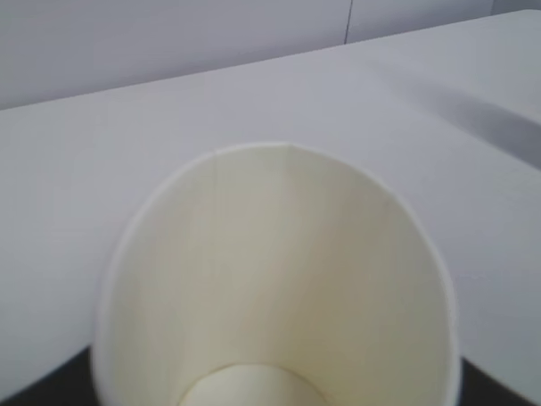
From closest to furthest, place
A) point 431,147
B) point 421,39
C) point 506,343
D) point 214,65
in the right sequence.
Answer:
1. point 506,343
2. point 431,147
3. point 214,65
4. point 421,39

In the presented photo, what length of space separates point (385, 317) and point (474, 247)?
0.401 feet

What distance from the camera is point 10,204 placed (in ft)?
0.668

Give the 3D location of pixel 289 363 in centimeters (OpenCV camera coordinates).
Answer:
(0.6, 5.4, 15.1)

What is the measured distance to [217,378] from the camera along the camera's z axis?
0.146m

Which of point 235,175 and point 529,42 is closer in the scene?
point 235,175

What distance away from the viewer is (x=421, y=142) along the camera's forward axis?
283 mm

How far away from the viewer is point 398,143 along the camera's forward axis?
280 mm

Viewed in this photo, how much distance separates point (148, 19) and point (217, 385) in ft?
0.893

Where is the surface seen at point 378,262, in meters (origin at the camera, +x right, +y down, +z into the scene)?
(0.026, 0.014, 0.107)

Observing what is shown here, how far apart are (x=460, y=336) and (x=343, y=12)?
14.90 inches

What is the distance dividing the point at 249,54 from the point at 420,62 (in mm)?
162

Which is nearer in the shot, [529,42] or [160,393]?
[160,393]

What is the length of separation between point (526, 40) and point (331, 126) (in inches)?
13.72

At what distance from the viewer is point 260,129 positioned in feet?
0.923

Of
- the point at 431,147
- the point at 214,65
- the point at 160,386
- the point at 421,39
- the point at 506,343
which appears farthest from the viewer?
the point at 421,39

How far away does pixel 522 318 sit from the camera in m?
0.171

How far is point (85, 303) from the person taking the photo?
6.35 inches

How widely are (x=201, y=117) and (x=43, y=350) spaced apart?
0.182 meters

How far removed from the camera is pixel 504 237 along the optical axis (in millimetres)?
210

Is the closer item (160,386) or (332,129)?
(160,386)

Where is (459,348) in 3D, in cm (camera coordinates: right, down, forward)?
(6.6, 5.1, 15.7)

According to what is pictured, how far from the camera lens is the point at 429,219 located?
216 millimetres
